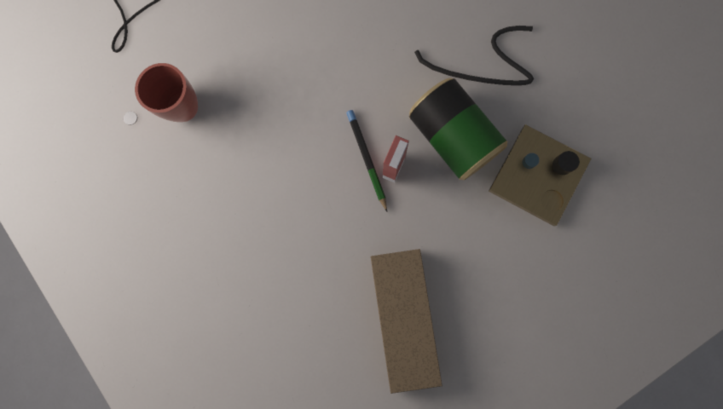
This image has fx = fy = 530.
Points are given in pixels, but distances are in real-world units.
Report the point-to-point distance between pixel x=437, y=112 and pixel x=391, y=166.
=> ~92 mm
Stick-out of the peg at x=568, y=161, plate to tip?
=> ~22 mm
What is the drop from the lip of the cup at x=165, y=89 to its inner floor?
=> ~70 mm
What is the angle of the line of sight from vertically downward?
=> ~8°
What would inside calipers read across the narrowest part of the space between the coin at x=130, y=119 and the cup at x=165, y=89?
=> ~40 mm
